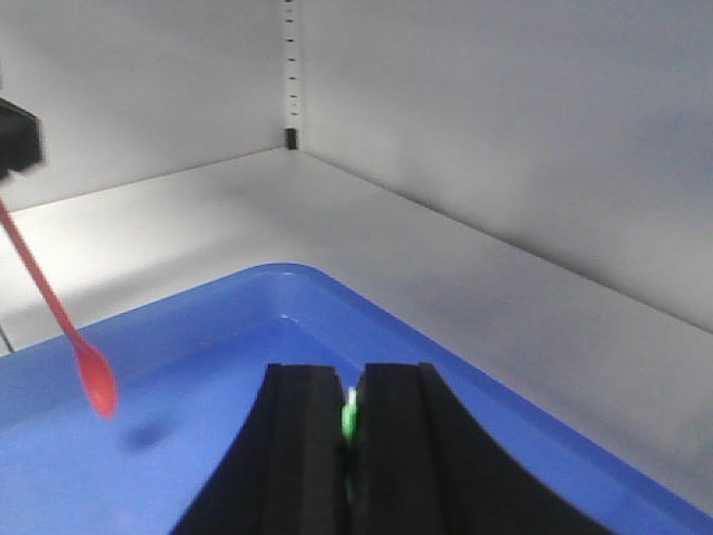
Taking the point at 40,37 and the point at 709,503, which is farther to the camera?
the point at 40,37

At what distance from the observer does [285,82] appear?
687 mm

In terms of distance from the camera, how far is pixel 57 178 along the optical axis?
1.904 ft

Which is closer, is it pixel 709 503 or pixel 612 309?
pixel 709 503

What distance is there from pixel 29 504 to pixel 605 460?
0.247 m

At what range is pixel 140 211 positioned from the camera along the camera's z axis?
567mm

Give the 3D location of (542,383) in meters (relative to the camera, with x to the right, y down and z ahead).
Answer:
(0.104, 0.065, 0.367)

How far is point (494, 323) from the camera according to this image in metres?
0.419

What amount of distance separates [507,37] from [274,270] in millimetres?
243

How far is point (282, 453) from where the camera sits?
3.61 inches

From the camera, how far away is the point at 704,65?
372 mm

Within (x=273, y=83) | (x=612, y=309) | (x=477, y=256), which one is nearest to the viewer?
(x=612, y=309)

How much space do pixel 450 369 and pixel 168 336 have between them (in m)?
0.162

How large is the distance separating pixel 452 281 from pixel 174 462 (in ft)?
0.780

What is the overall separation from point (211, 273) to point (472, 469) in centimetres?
40.8

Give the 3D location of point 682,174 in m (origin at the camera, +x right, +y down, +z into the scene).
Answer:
(0.202, -0.058, 0.402)

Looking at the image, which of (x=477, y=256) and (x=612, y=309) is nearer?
(x=612, y=309)

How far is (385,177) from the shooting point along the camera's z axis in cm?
62.4

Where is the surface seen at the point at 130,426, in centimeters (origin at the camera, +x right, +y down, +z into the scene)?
(-11.3, 8.0, 32.6)

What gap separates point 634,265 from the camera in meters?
0.447

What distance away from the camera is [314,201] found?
0.591 metres

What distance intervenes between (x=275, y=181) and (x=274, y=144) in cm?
9.9

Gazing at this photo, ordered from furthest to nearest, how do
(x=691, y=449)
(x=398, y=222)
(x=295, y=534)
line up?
(x=398, y=222) > (x=691, y=449) > (x=295, y=534)
